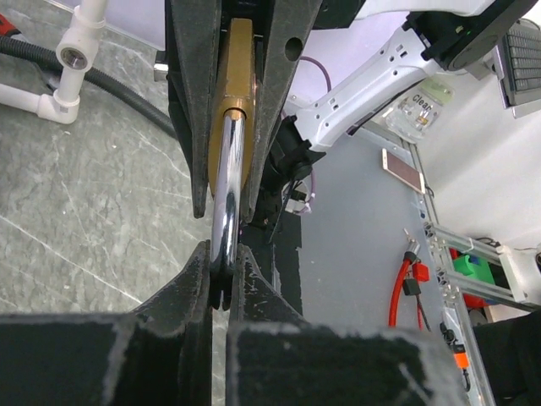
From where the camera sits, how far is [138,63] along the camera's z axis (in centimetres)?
64.8

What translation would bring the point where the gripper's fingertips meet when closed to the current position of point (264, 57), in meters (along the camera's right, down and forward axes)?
(0.014, -0.082, 0.013)

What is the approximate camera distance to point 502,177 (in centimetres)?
157.9

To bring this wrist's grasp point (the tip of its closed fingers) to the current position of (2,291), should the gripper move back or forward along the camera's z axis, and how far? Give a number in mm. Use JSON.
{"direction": "forward", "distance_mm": 230}

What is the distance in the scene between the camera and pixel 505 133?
1.35 metres

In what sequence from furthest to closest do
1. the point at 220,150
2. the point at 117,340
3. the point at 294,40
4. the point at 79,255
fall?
the point at 79,255 → the point at 294,40 → the point at 220,150 → the point at 117,340

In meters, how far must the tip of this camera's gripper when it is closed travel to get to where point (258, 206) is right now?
0.47

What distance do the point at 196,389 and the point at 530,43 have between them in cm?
93.7

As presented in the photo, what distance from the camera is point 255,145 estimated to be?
0.544 feet

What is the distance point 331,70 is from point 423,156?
44.8 centimetres

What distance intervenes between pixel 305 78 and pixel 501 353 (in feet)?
2.62

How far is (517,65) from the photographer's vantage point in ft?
2.22

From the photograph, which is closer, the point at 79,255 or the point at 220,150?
the point at 220,150

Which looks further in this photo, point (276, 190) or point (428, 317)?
point (428, 317)

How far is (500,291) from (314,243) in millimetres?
576

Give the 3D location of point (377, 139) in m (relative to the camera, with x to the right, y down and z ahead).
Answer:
(0.282, -0.170, 0.995)

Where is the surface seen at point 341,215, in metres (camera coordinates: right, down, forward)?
(0.143, 0.025, 0.760)

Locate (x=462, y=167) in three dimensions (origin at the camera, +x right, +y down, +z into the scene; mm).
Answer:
(758, -139, 1499)

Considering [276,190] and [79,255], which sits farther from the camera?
[276,190]

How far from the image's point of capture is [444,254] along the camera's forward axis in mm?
896

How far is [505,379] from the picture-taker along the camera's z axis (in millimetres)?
865

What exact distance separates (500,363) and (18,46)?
114.6 centimetres

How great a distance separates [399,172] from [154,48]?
656 millimetres

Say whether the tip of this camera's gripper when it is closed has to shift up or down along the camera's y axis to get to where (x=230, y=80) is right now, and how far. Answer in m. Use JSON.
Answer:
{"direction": "up", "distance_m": 0.065}

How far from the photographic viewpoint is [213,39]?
15.1 centimetres

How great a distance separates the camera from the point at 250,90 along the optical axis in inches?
5.50

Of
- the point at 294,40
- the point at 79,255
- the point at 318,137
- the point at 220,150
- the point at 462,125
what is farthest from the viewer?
the point at 462,125
